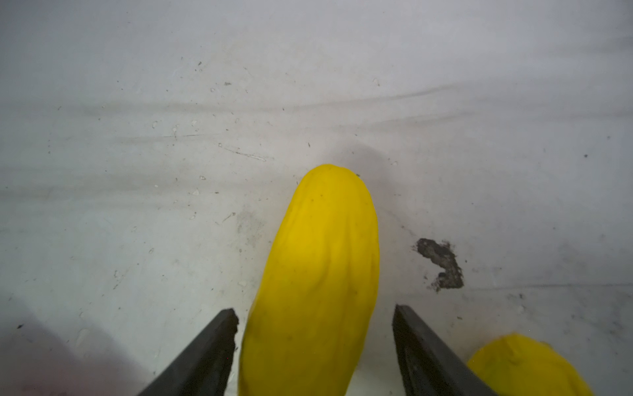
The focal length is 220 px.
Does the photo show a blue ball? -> No
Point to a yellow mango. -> 318,274
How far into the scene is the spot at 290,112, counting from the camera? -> 16.8 centimeters
